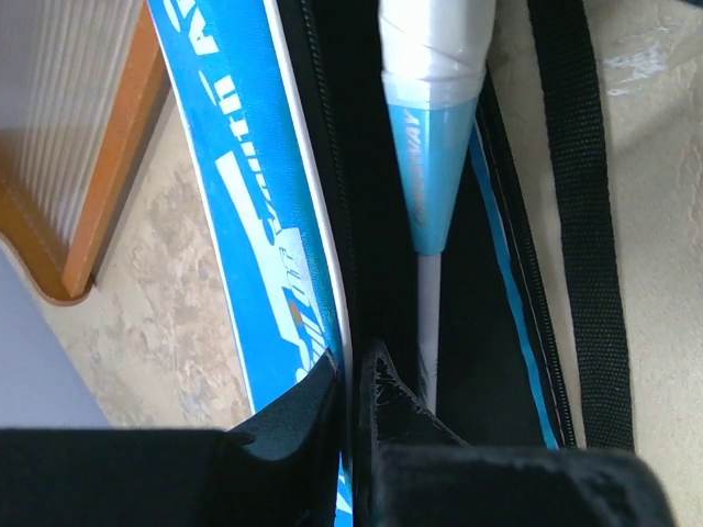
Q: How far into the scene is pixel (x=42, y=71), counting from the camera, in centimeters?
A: 36.5 centimeters
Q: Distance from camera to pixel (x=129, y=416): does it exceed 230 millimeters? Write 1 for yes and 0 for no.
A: 1
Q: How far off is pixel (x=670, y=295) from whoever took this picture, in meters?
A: 0.152 meters
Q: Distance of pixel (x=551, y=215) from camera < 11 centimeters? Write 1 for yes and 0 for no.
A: 0
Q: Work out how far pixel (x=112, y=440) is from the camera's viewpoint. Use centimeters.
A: 3.5 centimeters
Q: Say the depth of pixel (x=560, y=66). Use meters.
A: 0.148 meters
